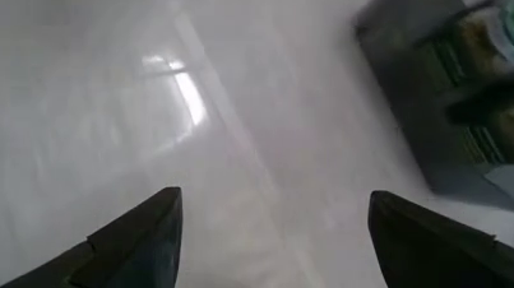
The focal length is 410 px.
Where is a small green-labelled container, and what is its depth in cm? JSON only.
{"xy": [505, 37], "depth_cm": 24.5}
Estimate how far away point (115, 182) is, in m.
0.28
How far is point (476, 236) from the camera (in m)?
0.08
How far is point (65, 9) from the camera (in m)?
0.28
